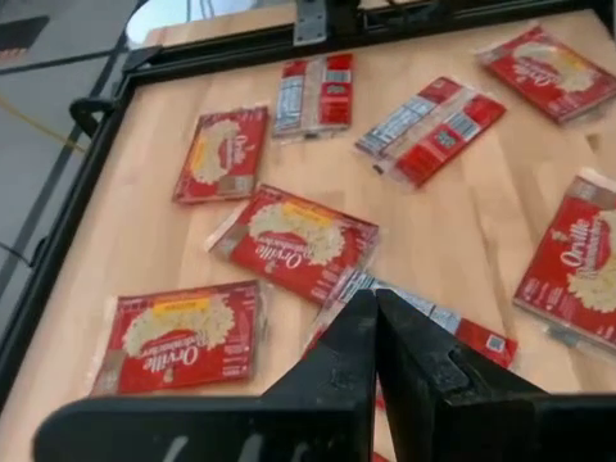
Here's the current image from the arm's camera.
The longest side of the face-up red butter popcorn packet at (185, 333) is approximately 0.16 m.
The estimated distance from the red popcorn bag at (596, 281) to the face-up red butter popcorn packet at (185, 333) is 0.38 m.
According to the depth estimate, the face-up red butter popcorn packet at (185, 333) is 0.40 m from the camera.
